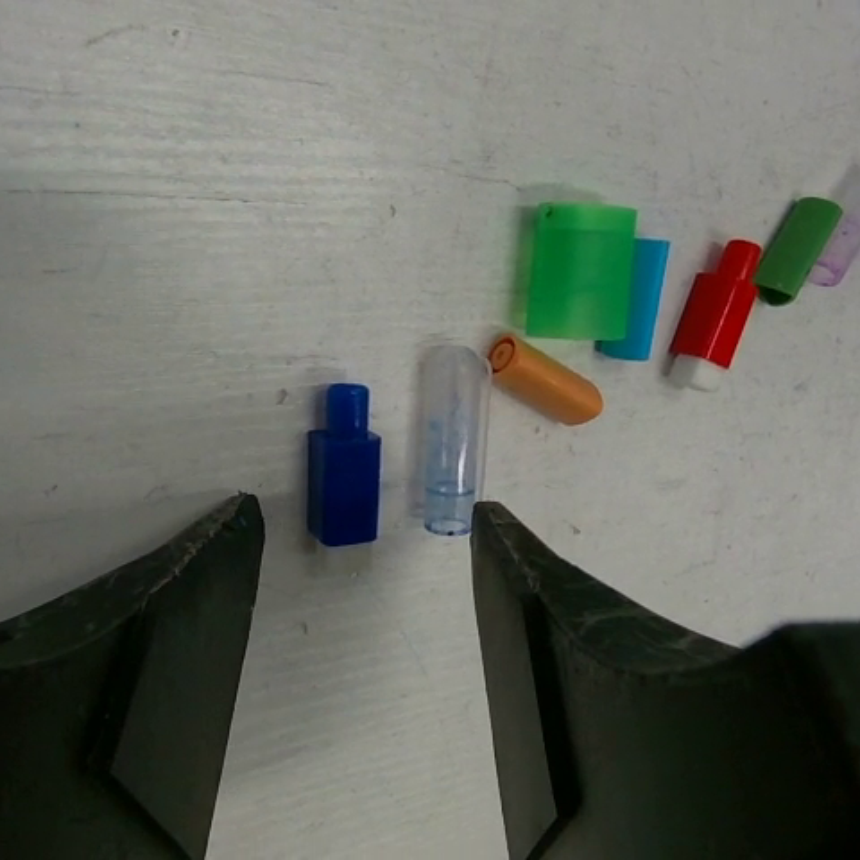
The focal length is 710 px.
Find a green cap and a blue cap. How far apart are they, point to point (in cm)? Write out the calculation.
Green cap: at (583, 240), depth ≈ 15.8 cm
Blue cap: at (649, 255), depth ≈ 17.3 cm
Offset in the image plane ≈ 2.1 cm
Depth offset = 17.3 − 15.8 = 1.5 cm
Straight-line distance = √(offset in the image plane² + depth offset²) = √(2.1² + 1.5²) = 2.6 cm
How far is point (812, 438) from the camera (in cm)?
23.6
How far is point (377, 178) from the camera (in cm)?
14.7
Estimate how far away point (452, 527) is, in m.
0.165
